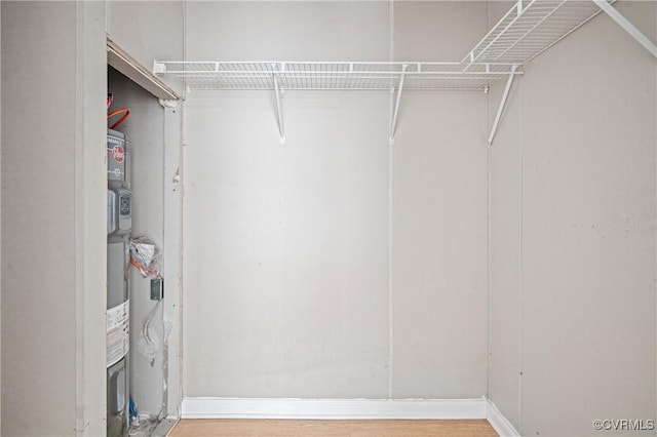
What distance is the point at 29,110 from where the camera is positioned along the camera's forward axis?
141 cm

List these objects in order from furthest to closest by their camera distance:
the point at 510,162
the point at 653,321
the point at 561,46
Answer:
the point at 510,162 > the point at 561,46 > the point at 653,321

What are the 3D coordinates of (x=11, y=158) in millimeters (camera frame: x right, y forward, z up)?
(-1020, 1401, 193)

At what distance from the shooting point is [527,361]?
6.44 feet

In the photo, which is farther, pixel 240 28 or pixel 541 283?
pixel 240 28

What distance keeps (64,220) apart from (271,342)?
52.1 inches

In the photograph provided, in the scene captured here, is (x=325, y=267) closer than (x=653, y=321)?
No

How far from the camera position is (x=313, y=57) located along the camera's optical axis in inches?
93.8

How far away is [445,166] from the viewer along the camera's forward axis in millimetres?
2404

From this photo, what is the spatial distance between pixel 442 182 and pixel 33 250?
6.23 ft

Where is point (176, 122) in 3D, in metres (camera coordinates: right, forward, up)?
(-0.83, 2.36, 0.52)

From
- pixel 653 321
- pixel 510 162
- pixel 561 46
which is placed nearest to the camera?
pixel 653 321

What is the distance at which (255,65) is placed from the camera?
2.29 m

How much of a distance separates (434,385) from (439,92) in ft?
5.29

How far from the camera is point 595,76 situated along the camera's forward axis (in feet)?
4.96

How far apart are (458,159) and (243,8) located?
144cm

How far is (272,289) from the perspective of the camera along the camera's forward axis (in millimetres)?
2412

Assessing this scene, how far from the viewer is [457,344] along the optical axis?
2400mm

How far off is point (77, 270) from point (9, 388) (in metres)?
0.44

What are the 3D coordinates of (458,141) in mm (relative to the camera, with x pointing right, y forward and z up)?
(716, 2400, 427)

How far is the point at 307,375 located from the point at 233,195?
1.08 metres

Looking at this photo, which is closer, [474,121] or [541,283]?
[541,283]

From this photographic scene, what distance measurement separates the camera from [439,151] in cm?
241
